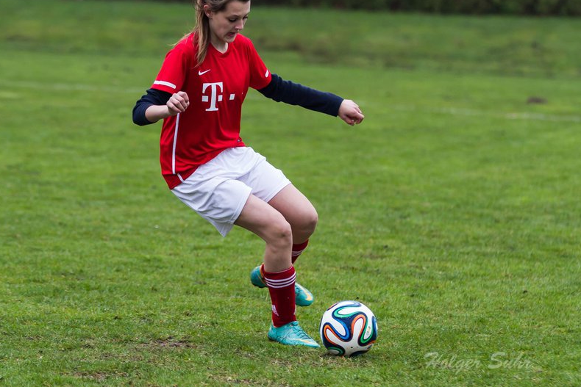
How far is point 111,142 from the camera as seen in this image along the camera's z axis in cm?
2788

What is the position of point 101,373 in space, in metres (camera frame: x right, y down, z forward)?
(-0.92, 0.87, 10.72)

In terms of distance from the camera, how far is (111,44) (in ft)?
197

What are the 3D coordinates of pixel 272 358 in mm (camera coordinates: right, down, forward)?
(-92, 846, 11341)

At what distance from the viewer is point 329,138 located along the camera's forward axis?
29.6 m

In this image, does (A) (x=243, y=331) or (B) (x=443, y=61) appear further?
(B) (x=443, y=61)

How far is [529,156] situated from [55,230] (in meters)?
9.98

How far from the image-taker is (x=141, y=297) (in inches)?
552

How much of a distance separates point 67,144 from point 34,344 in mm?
15864

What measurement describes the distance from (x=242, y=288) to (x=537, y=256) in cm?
298

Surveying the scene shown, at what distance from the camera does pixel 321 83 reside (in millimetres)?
42878

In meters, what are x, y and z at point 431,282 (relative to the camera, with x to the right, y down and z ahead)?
(0.95, 0.60, 15.01)

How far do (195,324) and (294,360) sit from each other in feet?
5.22

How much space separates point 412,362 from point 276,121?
21.5m

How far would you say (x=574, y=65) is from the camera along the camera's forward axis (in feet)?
180

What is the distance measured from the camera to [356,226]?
1891 cm

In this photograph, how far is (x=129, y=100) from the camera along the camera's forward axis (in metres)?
36.3

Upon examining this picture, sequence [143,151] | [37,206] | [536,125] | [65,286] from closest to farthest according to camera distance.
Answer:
[65,286] → [37,206] → [143,151] → [536,125]

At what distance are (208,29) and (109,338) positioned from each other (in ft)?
5.81

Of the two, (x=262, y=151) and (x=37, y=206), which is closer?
(x=37, y=206)

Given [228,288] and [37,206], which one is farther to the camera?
[37,206]

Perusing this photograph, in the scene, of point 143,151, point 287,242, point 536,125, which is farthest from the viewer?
point 536,125

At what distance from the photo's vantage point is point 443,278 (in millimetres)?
15243
